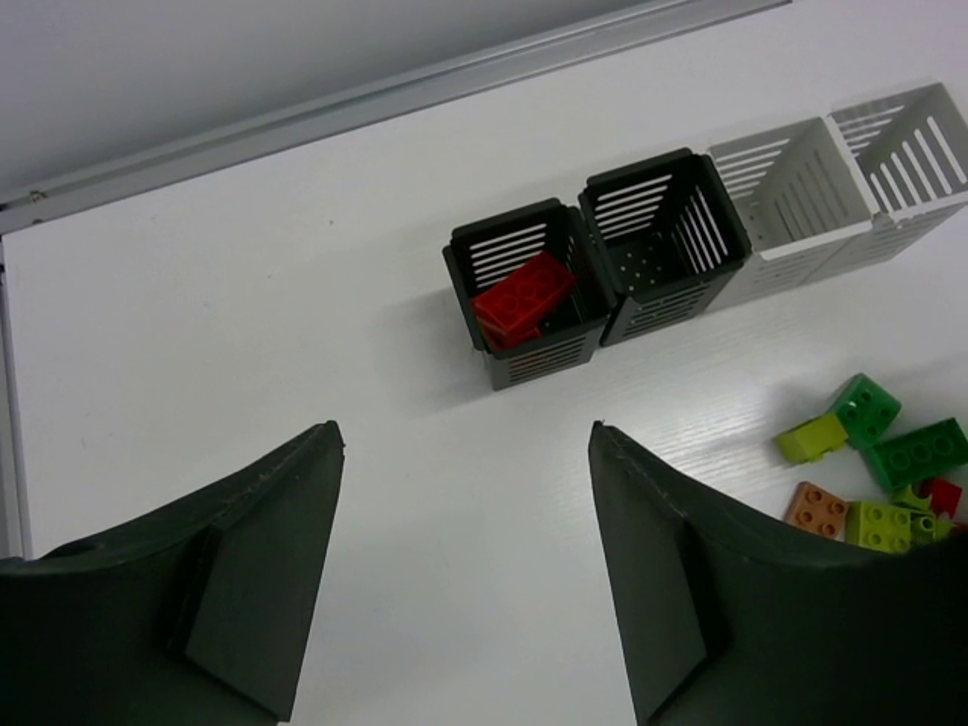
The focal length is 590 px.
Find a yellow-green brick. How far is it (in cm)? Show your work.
Position in the image: (819, 437)
Opposite edges: (783, 455), (843, 426)
Size in the image = √((843 − 783)² + (455 − 426)²) = 67 px
Real size ≈ 4.2 cm
Depth = focal length × real size / size in the image = 590 × 4.2 / 67 = 37.0 cm
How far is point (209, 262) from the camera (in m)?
0.475
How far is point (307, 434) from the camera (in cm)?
13.6
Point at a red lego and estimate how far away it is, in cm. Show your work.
Position in the image: (536, 288)
Opposite edges: (510, 275), (541, 318)
Size in the image = √((541 − 510)² + (318 − 275)²) = 53 px
Real size ≈ 3.6 cm
Depth = focal length × real size / size in the image = 590 × 3.6 / 53 = 40.1 cm
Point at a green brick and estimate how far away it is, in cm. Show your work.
Position in the image: (905, 460)
Opposite edges: (910, 433), (927, 477)
Size in the image = √((927 − 910)² + (477 − 433)²) = 47 px
Real size ≈ 3.1 cm
Depth = focal length × real size / size in the image = 590 × 3.1 / 47 = 38.9 cm
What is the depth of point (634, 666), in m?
0.110
